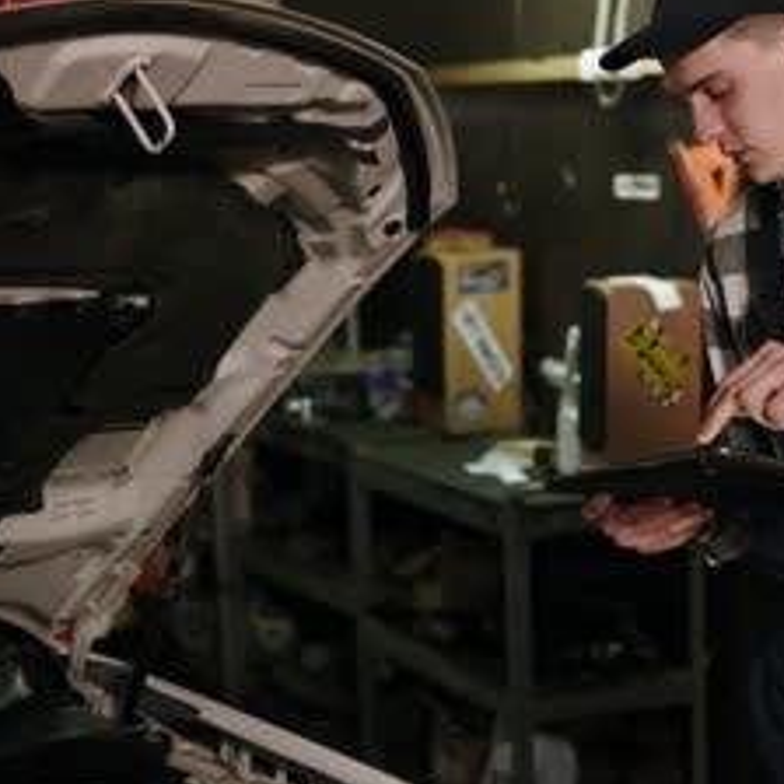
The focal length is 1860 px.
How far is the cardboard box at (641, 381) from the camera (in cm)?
335.0
